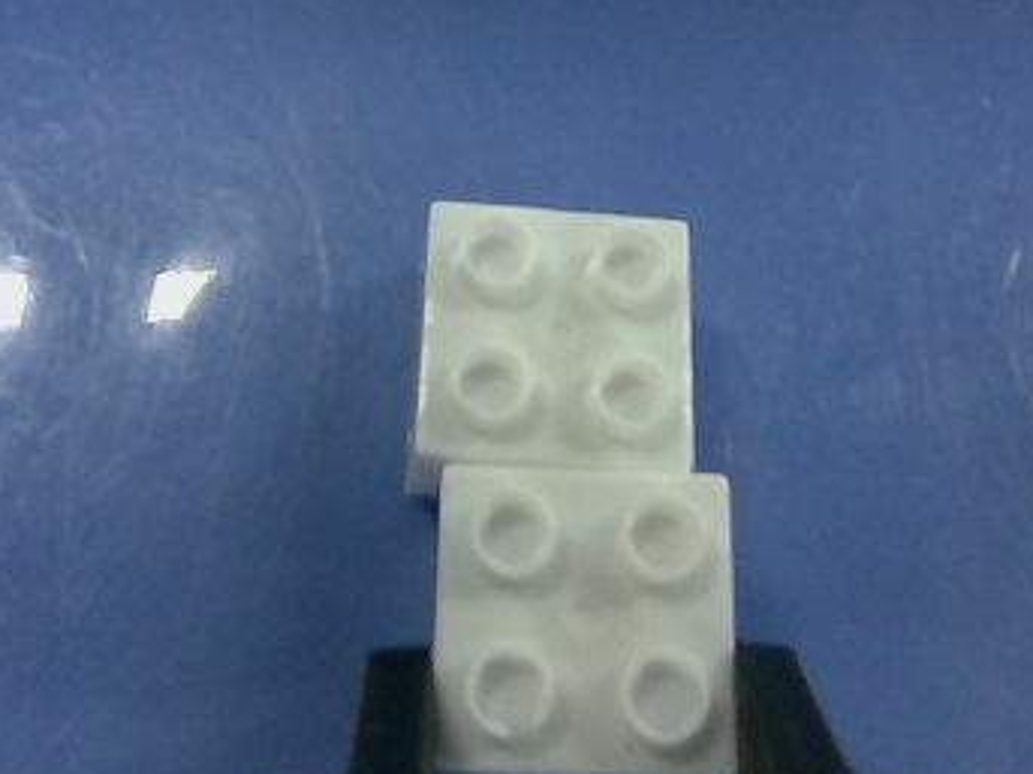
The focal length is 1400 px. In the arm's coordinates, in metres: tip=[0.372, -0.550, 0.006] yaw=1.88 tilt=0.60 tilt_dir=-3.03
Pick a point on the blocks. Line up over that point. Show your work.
Blocks: pixel (567, 489)
Where the gripper would land: (579, 736)
Gap right in the image ≈ -0.003 m
Gap up in the image ≈ 0.024 m
Image right, in the arm's axes = (cos(yaw), sin(yaw)) = (cos(1.88), sin(1.88)) = (-0.304, 0.953)
Image up, in the arm's axes = (-sin(yaw), cos(yaw)) = (-0.953, -0.304)
Move = gap right × image right + gap up × image up = -0.003 × (-0.304, 0.953) + 0.024 × (-0.953, -0.304) = (-0.022, -0.010) m
Target = tip + move = (0.372, -0.550) + (-0.022, -0.010) = (0.350, -0.560) m
Length of the move = √((-0.022)² + (-0.010)²) = 0.024 m
Lined up to begin with (within 0.02 m)? 0.024 ≥ 0.02, so no
